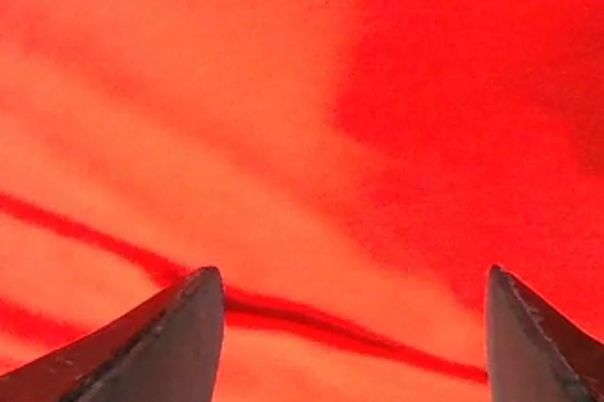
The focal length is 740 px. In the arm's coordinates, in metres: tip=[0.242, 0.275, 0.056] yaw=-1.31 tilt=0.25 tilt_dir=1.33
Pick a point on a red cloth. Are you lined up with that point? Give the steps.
Red cloth: at (352, 29)
Going straight down, the gripper lands at: (395, 157)
Offset right in the image ≈ -0.010 m
Offset up in the image ≈ 0.034 m
Image right, in the arm's axes = (cos(yaw), sin(yaw)) = (cos(-1.31), sin(-1.31)) = (0.258, -0.966)
Image up, in the arm's axes = (-sin(yaw), cos(yaw)) = (0.966, 0.258)
Move = offset right × image right + offset up × image up = -0.010 × (0.258, -0.966) + 0.034 × (0.966, 0.258) = (0.030, 0.018) m
New position = tip + move = (0.242, 0.275) + (0.030, 0.018) = (0.272, 0.293) m
Distance to move = √(0.030² + 0.018²) = 0.035 m
Lined up (within 0.02 m)? 0.035 ≥ 0.02, so no
